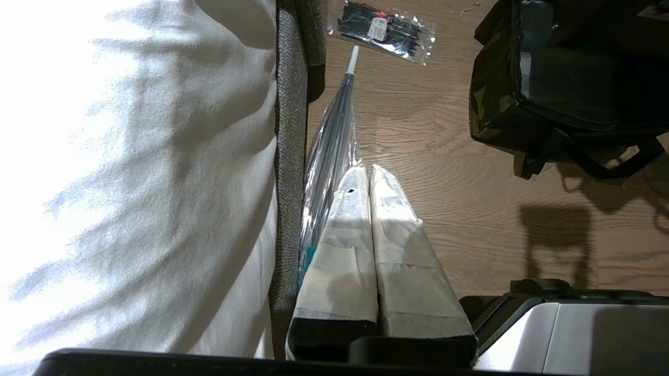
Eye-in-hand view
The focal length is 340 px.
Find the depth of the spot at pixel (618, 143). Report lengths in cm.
~56.9 centimeters.
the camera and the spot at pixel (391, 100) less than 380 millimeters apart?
No.
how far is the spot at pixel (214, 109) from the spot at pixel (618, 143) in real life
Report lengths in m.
~0.670 meters.
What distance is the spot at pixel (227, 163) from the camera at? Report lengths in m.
~0.237 meters.
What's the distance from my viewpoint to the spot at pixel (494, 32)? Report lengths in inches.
~26.5 inches.
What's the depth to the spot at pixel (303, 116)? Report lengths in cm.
~57.6 centimeters.
